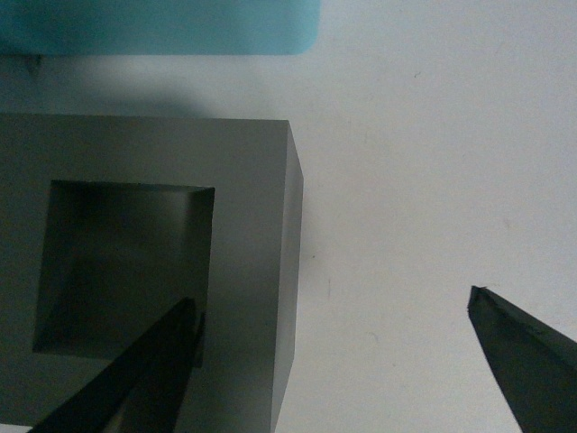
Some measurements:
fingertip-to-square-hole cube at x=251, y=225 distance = 1.1 inches.
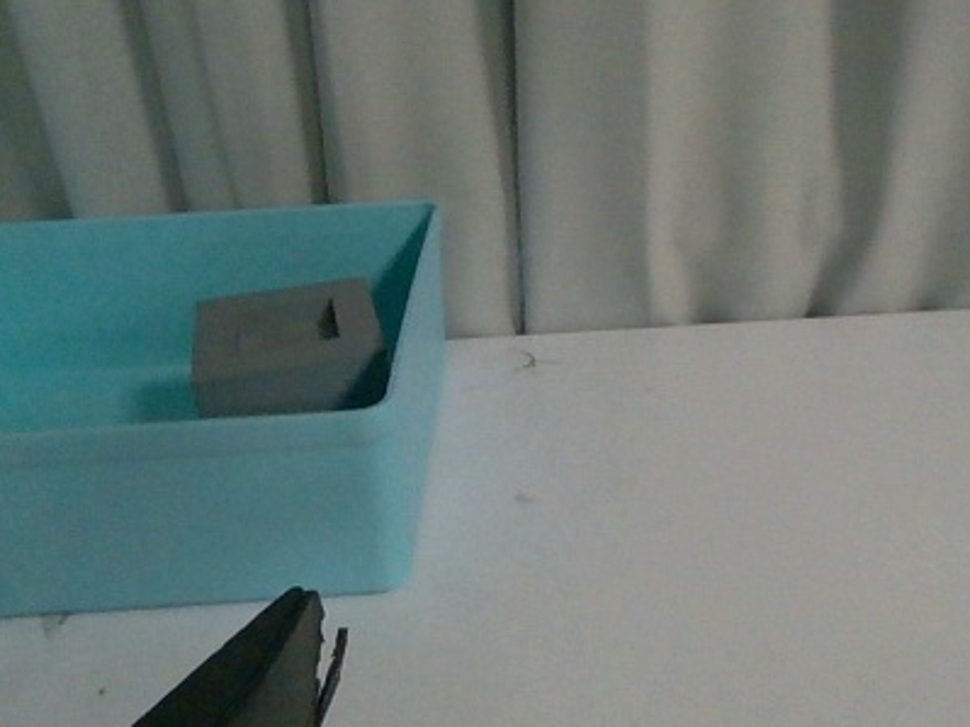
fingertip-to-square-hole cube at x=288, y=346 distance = 15.8 inches.
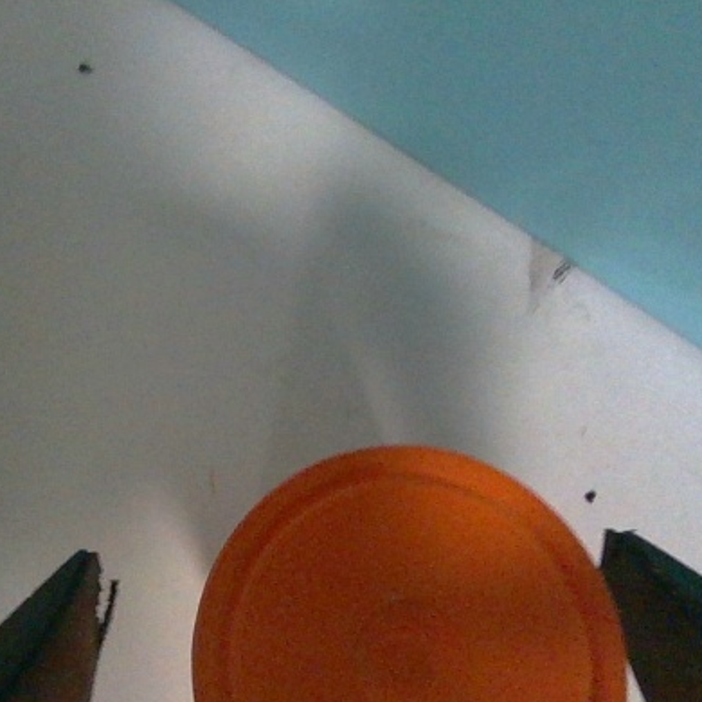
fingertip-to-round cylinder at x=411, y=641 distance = 0.9 inches.
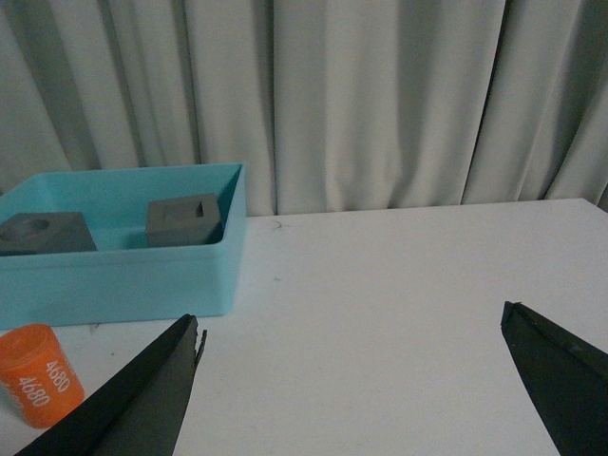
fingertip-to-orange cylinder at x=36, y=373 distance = 12.1 inches.
